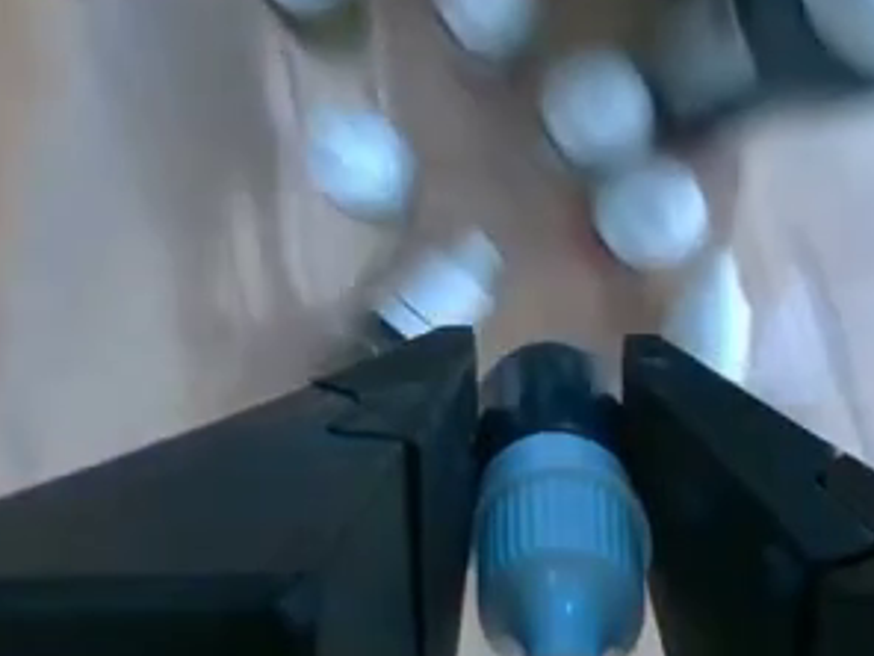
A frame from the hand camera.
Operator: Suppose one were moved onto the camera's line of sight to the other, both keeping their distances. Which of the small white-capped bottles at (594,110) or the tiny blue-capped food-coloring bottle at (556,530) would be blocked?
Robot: the small white-capped bottles
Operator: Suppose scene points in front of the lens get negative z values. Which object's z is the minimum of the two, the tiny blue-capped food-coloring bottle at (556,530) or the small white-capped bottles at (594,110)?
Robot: the small white-capped bottles
